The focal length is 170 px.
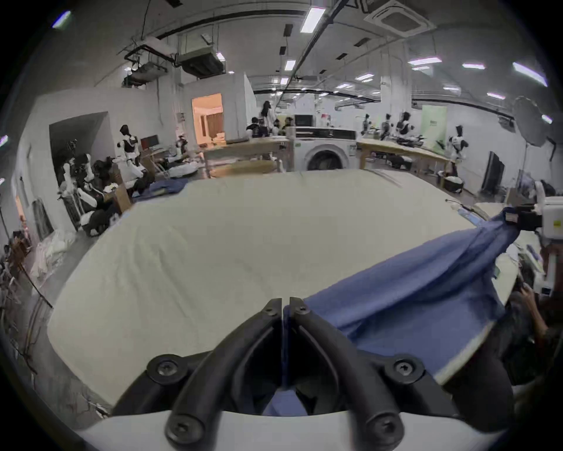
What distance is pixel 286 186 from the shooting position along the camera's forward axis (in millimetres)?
796

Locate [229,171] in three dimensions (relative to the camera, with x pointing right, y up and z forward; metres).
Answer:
(-0.555, 0.577, 1.657)

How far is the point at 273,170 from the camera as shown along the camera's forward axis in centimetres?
161.4

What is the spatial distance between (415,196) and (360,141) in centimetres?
92.0

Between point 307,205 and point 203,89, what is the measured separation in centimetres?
659.7

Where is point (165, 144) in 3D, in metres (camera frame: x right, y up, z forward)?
(-3.927, 2.775, 4.327)

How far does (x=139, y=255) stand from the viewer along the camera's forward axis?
14.83 inches

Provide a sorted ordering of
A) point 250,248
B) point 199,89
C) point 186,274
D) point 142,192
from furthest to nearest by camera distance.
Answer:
point 199,89 → point 142,192 → point 250,248 → point 186,274

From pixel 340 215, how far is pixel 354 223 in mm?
60

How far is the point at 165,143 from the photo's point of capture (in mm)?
4321

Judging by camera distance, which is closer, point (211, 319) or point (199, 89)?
point (211, 319)

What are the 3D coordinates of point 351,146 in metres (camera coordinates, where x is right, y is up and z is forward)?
(0.637, 0.730, 1.345)

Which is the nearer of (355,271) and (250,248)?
(355,271)

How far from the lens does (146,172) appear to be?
2607 millimetres

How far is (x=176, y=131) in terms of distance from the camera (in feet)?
14.160

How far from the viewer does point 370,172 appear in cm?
100.8

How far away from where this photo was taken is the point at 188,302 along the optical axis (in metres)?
0.273

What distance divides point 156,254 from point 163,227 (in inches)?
6.15

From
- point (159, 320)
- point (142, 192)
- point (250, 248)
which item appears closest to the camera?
point (159, 320)

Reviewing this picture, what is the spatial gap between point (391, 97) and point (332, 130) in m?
5.922

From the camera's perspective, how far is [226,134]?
17.331 feet

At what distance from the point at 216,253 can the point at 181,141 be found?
11.866 ft

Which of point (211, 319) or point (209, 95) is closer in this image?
point (211, 319)
